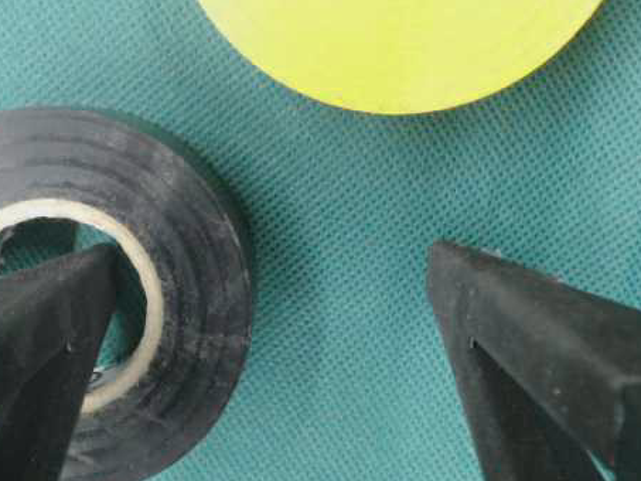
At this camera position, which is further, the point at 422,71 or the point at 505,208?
the point at 505,208

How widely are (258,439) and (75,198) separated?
0.056 metres

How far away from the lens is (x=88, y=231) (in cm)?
15.9

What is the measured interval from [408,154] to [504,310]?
4.2cm

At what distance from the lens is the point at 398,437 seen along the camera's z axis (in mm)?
167

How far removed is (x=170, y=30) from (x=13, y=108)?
3.0 cm

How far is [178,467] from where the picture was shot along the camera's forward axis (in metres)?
0.169

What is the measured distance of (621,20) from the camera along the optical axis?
15.4 cm

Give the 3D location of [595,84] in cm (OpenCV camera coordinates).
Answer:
(4.6, -2.6, 15.6)

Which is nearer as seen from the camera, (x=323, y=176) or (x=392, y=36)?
(x=392, y=36)

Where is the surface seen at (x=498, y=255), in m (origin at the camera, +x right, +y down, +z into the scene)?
(0.031, 0.003, 0.162)

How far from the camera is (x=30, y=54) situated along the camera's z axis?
0.155m

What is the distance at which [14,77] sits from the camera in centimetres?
15.6

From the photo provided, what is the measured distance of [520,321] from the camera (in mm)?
119

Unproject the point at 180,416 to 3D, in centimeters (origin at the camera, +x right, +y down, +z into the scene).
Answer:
(-2.3, 2.9, 14.9)

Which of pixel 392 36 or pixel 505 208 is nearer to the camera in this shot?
pixel 392 36

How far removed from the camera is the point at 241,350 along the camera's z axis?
14.7cm

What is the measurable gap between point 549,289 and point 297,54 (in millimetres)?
51

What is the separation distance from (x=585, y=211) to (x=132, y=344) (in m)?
0.082

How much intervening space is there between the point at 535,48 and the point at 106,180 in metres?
0.069

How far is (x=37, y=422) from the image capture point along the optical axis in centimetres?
12.8
